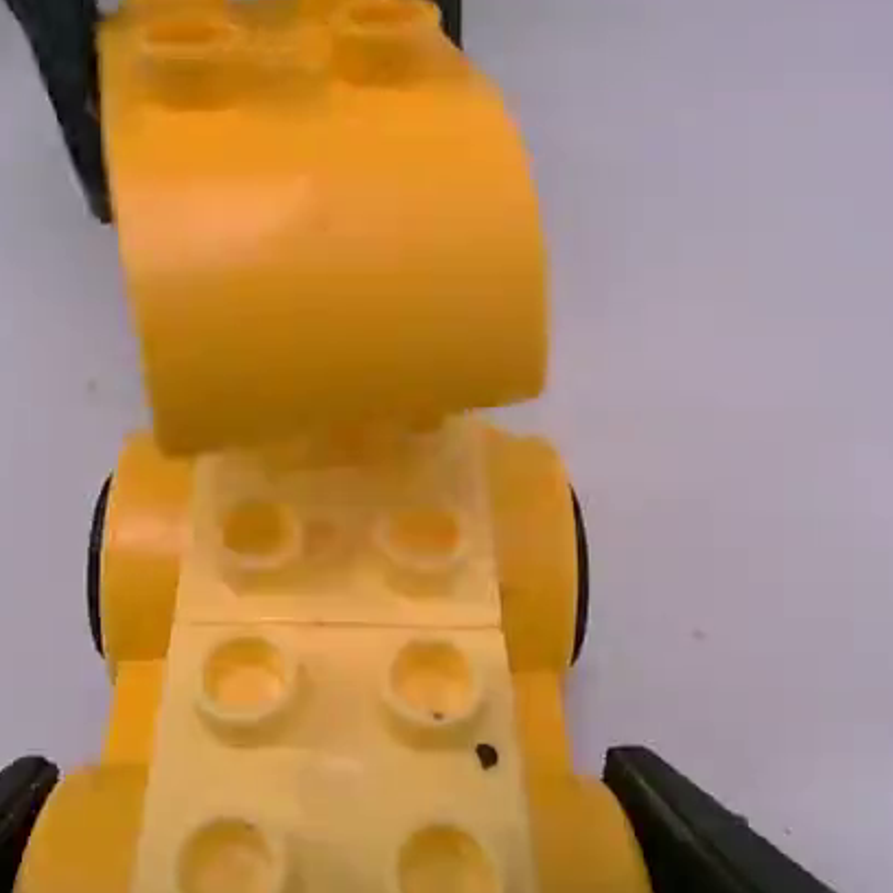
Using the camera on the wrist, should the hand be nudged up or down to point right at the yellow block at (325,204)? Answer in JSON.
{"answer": "up"}
